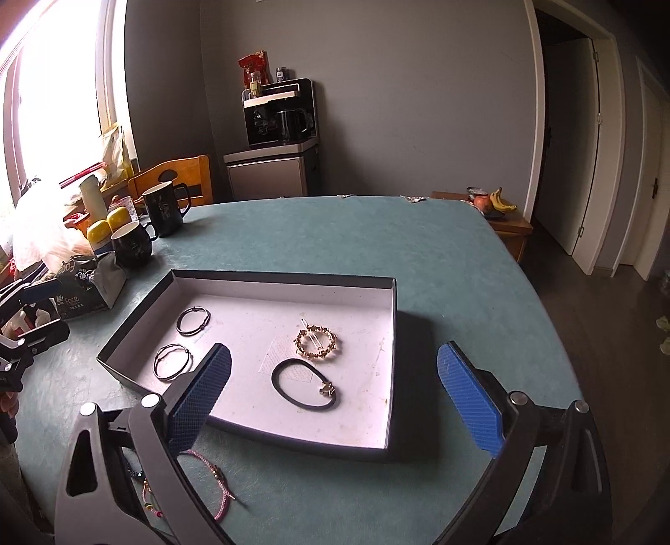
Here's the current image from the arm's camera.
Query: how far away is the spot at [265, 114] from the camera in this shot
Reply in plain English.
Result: Its depth is about 1.180 m.
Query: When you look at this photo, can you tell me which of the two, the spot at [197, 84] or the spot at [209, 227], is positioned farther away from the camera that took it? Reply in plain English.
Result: That's the spot at [197, 84].
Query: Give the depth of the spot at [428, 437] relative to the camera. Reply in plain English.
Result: It's roughly 0.158 m from the lens.
